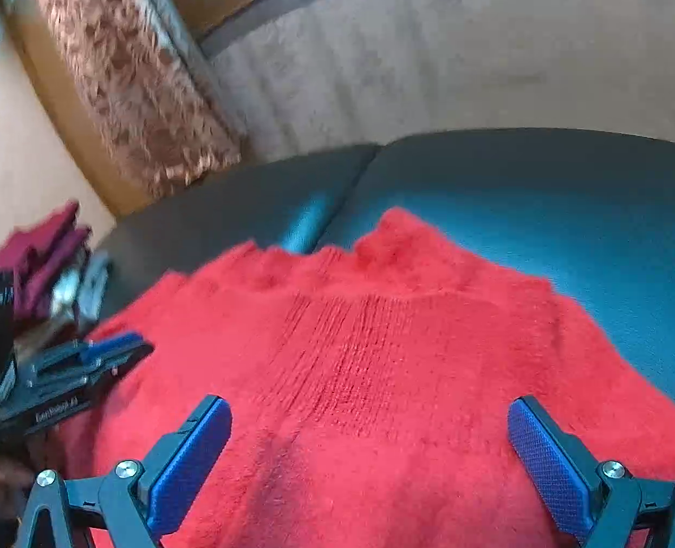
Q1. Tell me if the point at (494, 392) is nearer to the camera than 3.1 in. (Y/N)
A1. N

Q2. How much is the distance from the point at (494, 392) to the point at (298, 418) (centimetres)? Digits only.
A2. 8

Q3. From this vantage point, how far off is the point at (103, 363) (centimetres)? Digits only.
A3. 20

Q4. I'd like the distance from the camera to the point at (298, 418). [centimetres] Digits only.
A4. 13

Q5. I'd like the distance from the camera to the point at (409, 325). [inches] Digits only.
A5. 6

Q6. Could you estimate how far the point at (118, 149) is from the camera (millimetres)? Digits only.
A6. 720

